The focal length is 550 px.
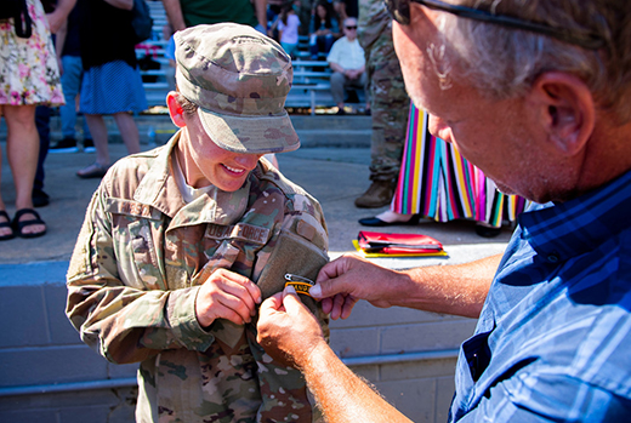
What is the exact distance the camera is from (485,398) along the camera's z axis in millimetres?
1037

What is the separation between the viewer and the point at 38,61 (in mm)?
3182

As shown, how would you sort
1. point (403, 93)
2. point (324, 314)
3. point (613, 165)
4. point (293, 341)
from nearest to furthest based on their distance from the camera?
point (613, 165)
point (293, 341)
point (324, 314)
point (403, 93)

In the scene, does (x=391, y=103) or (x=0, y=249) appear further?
(x=391, y=103)

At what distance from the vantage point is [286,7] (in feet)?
43.0

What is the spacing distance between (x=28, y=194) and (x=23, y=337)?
1.08m

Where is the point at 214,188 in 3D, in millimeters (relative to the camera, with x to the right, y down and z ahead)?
(-305, -70, 1671)

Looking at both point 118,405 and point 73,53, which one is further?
point 73,53

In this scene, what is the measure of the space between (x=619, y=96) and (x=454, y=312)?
3.50 feet

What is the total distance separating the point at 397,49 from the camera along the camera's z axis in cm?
111

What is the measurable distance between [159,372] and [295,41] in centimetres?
1182

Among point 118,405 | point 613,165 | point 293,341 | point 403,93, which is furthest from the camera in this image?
point 403,93

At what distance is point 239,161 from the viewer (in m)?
1.57

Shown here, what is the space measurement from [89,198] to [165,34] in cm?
203

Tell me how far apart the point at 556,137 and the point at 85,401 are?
8.00 ft

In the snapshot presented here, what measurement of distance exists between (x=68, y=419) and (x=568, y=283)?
7.97 ft

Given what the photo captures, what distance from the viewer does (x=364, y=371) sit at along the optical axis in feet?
8.96

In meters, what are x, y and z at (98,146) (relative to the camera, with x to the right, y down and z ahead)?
(-1.91, -0.58, 4.92)

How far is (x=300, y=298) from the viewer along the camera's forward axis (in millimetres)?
1650

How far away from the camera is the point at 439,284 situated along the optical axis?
70.8 inches

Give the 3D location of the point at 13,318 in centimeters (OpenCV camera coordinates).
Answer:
(-130, 46, 243)

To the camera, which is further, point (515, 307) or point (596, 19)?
point (515, 307)

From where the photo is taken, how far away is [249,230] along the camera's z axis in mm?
1617
